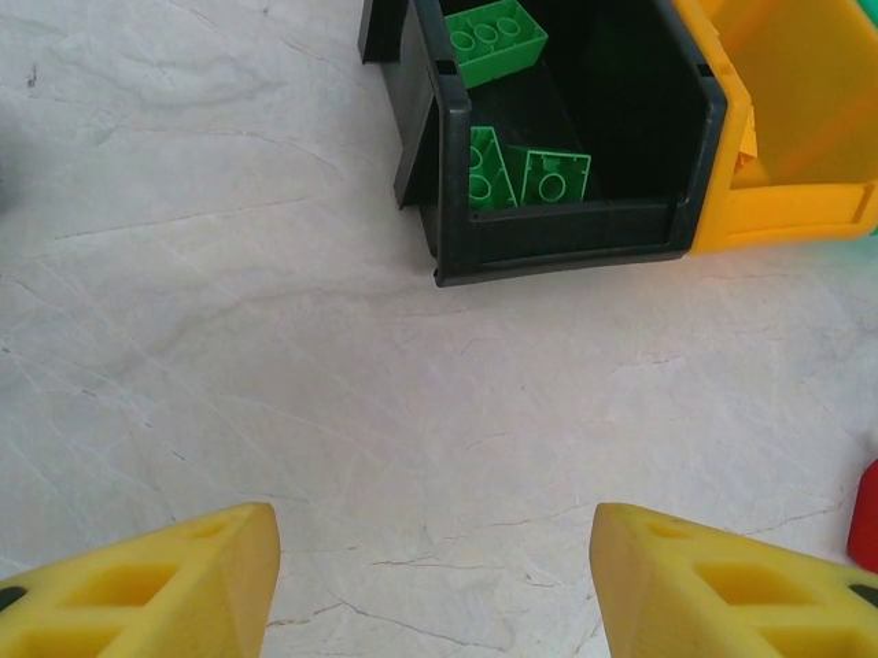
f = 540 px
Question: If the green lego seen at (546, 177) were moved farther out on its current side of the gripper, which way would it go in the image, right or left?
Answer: right

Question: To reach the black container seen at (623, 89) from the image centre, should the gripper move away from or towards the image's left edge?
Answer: away from

